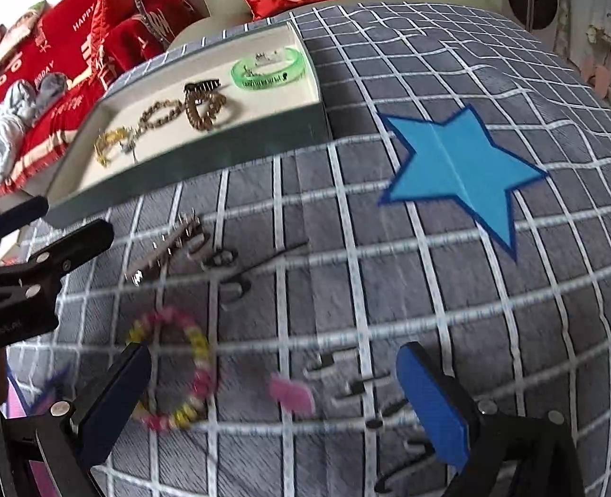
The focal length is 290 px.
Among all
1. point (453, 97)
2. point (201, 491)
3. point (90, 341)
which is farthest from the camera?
point (453, 97)

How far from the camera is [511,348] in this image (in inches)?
4.39

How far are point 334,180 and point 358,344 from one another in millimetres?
100

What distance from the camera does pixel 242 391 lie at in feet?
0.420

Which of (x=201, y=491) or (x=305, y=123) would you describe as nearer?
(x=201, y=491)

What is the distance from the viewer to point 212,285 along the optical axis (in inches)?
6.27

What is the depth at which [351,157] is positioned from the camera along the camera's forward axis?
0.607ft

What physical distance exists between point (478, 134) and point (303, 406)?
0.691 ft

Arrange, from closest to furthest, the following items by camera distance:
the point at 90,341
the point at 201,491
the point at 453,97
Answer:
the point at 201,491, the point at 90,341, the point at 453,97

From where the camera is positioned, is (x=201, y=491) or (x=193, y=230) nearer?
(x=201, y=491)

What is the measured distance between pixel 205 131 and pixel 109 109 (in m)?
0.229

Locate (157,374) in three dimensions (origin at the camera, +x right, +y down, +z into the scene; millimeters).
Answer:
(-82, 71, 139)

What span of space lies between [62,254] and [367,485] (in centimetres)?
17.9

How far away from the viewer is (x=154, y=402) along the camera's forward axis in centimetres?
13.0

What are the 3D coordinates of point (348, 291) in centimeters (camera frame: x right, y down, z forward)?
(2.2, 2.1, 14.3)

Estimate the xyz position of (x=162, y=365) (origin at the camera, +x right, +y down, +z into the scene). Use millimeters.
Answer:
(-80, 66, 141)

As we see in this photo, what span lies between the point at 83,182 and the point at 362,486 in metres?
0.365

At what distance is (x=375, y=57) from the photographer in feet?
0.817

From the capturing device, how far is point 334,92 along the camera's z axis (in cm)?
22.6

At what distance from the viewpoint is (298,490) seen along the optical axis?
0.100 meters

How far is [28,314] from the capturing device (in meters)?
0.072

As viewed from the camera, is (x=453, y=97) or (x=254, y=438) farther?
(x=453, y=97)

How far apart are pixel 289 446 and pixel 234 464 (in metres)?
0.030
